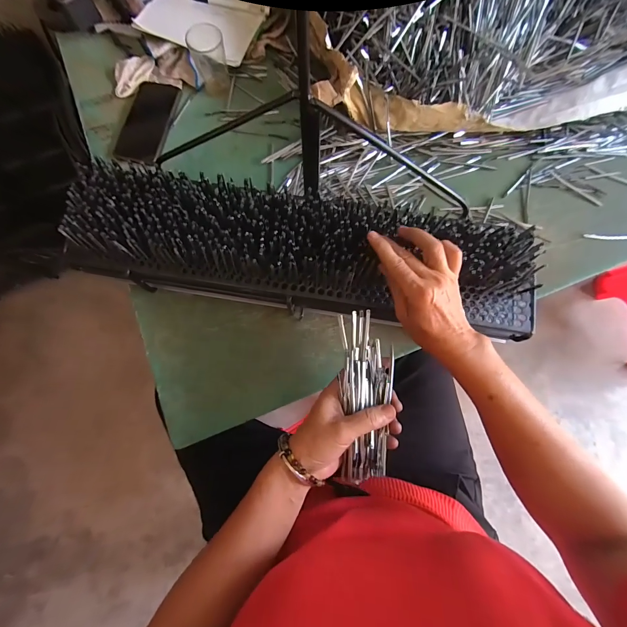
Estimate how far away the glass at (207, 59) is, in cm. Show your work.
Endpoints: (201, 22), (216, 96)
True size ≈ 13.0 cm
Size in the image = √((216 - 201)² + (96 - 22)²) = 76 px
Focal length ≈ 310 px
Distance from the camera = focal length × true size / size in the image = 310 × 13.0 / 76 = 53.0 cm
